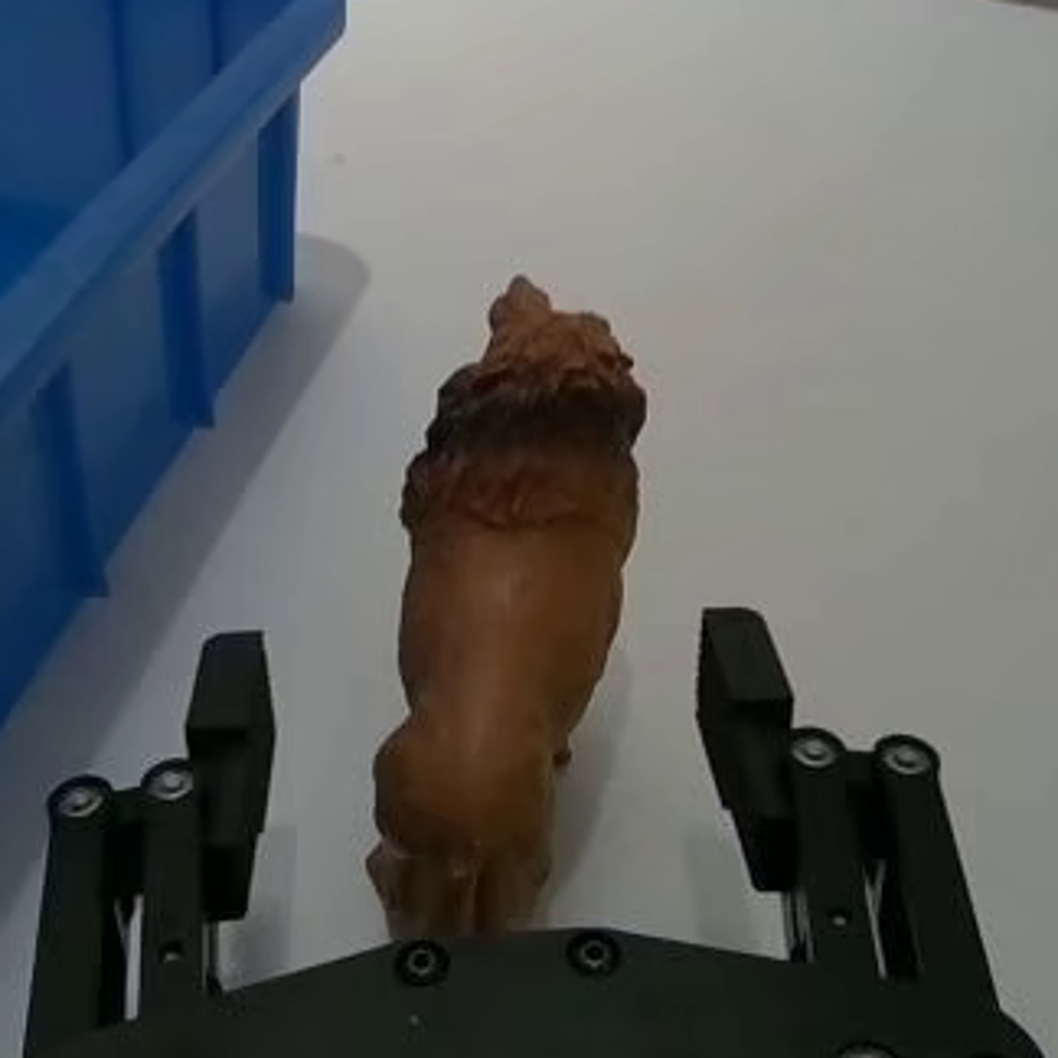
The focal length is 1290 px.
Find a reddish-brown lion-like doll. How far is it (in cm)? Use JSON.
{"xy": [520, 530], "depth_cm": 17.3}
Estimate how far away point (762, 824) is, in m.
0.145
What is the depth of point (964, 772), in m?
0.214
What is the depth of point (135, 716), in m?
0.207
